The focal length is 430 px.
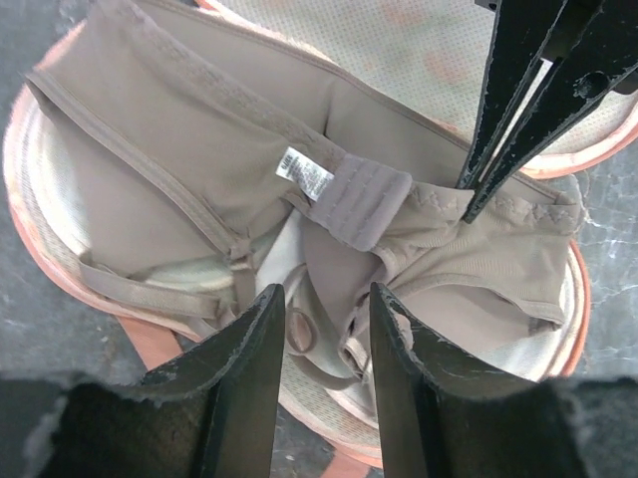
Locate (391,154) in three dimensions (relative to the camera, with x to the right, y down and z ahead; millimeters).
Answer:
(37, -43, 222)

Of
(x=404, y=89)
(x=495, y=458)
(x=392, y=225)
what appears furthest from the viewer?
(x=404, y=89)

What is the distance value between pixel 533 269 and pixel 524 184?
0.152ft

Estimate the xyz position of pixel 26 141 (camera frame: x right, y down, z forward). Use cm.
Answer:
(-14.9, -5.0, 22.3)

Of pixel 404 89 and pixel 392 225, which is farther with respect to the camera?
pixel 404 89

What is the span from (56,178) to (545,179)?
277mm

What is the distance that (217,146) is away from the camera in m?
0.196

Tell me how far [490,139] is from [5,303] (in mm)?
270

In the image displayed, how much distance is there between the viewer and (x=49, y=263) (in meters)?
0.216

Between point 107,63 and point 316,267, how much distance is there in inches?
5.33

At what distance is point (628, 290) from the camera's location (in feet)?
0.836

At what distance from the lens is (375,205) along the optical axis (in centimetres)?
17.8

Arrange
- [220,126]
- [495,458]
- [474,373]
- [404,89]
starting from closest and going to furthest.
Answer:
[495,458] < [474,373] < [220,126] < [404,89]

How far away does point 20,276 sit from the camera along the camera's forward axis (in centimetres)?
25.1

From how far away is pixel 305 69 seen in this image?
231 mm

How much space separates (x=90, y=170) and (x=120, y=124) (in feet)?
0.089

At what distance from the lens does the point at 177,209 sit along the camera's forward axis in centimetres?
19.7

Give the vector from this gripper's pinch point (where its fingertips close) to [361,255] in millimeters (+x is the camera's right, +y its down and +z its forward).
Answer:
(16, -12, 36)

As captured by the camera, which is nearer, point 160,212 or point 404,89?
point 160,212

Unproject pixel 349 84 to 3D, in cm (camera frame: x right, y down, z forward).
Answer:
(1.6, -8.2, 22.8)

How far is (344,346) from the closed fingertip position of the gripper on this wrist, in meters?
0.052

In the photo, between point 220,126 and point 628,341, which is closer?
point 220,126

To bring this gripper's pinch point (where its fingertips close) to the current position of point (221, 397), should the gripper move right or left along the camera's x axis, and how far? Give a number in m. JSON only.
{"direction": "left", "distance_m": 0.017}

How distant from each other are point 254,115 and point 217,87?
20 millimetres

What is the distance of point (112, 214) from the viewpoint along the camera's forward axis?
20.4 centimetres

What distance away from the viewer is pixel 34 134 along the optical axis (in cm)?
22.3

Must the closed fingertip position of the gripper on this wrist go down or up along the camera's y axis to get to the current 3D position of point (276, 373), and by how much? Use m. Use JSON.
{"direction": "down", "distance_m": 0.018}
